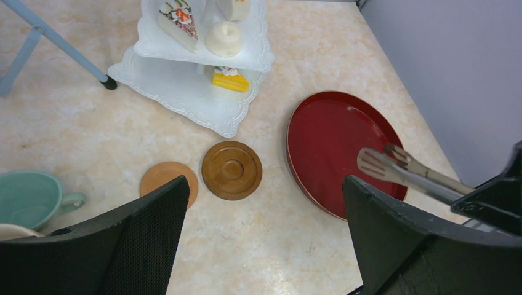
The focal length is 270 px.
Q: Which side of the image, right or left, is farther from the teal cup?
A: right
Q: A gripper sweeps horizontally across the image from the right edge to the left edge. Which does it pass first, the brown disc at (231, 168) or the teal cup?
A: the brown disc
